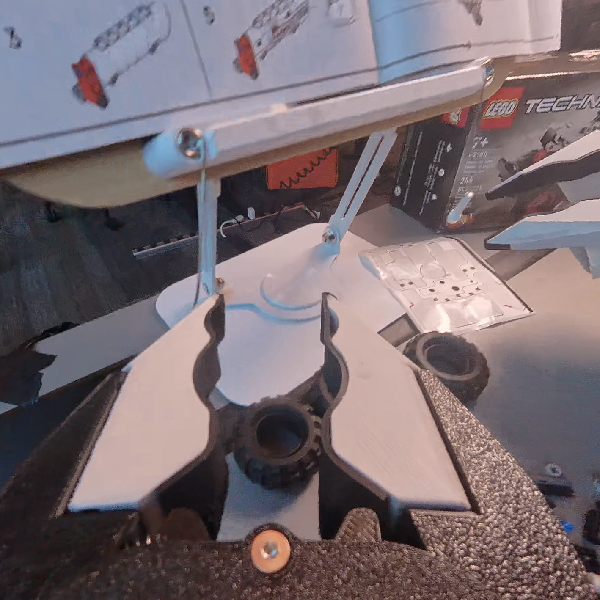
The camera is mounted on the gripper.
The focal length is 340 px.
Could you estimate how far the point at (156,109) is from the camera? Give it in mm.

140 mm

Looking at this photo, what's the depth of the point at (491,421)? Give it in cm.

22.6 cm

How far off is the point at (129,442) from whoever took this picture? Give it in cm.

6.8 cm

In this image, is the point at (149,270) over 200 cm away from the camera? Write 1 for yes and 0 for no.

0

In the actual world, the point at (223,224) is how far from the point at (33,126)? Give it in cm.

167.2 cm

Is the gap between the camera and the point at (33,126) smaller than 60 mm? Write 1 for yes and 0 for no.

0

